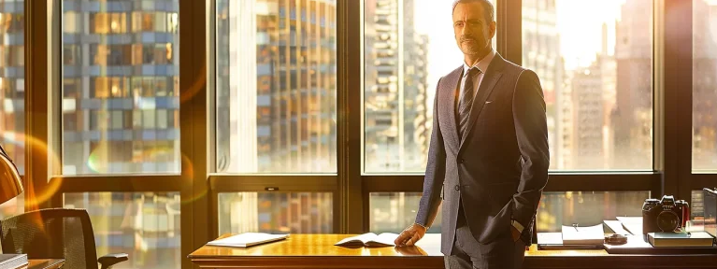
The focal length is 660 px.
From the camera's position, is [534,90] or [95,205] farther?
[95,205]

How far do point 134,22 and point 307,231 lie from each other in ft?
5.32

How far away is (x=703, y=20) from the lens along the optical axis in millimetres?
3787

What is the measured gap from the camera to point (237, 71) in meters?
4.00

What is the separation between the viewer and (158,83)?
4.01 metres

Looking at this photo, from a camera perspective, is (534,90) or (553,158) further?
(553,158)

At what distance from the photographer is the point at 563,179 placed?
382 centimetres

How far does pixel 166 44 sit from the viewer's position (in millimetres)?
3988

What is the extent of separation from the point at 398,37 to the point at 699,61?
176cm

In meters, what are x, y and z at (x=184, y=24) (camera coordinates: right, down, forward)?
(-1.02, -0.64, 3.92)

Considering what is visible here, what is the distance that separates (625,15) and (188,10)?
2.57 metres

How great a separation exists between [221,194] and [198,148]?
316mm

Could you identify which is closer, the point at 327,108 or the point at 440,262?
the point at 440,262

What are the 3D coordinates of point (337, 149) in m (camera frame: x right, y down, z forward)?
(-0.12, 0.09, 3.89)

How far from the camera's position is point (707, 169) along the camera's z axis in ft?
12.5

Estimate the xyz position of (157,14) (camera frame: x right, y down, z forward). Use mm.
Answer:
(-1196, -716, 3990)

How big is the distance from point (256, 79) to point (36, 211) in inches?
54.6

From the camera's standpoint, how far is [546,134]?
7.80ft

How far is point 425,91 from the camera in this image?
3915mm

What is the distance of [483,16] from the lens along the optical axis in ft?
7.94

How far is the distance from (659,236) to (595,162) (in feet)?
4.21
